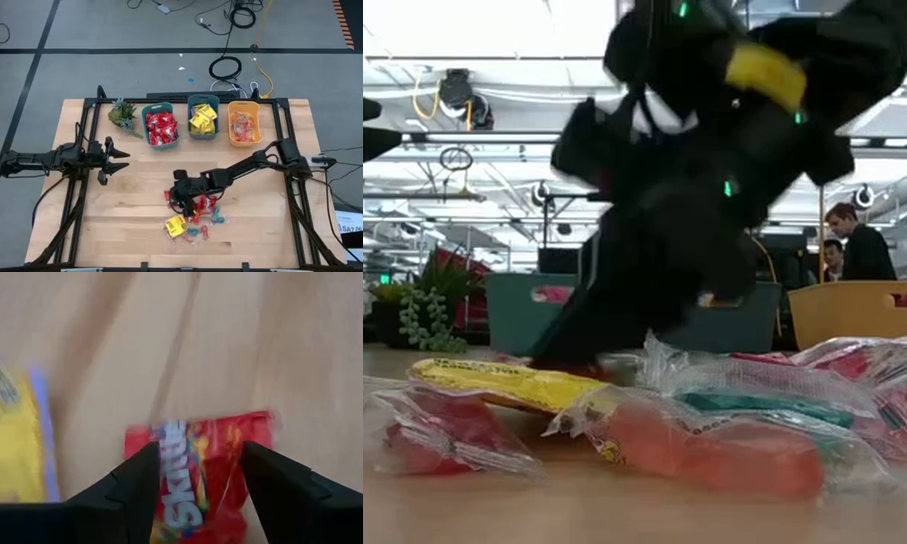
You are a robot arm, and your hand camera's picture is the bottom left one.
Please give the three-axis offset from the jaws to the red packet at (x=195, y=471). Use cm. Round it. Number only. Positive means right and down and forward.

+0, +0, -1

